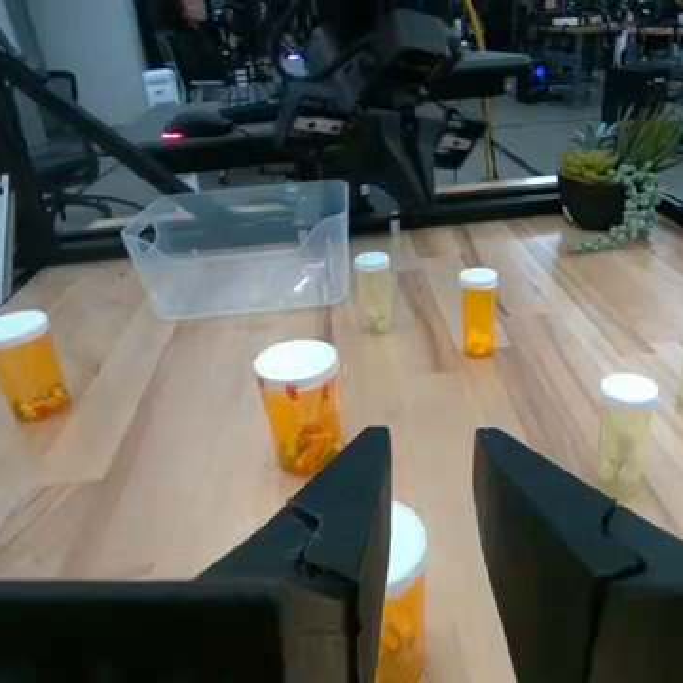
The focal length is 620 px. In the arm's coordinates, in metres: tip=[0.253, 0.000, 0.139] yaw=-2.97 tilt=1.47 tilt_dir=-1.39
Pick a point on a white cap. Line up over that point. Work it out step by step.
White cap: at (12, 329)
Going straight down, the gripper lands: below the picture
Gap right in the picture ≈ -0.263 m
Gap up in the picture ≈ 0.271 m
Picture right, in the arm's axes = (cos(yaw), sin(yaw)) = (cos(-2.97), sin(-2.97)) = (-0.985, -0.171)
Picture up, in the arm's axes = (-sin(yaw), cos(yaw)) = (0.171, -0.985)
Move = gap right × picture right + gap up × picture up = -0.263 × (-0.985, -0.171) + 0.271 × (0.171, -0.985) = (0.305, -0.222) m
New position = tip + move = (0.253, 0.000) + (0.305, -0.222) = (0.558, -0.222) m
Length of the move = √(0.305² + (-0.222)²) = 0.377 m
Lined up already (within 0.02 m)? 0.377 ≥ 0.02, so no
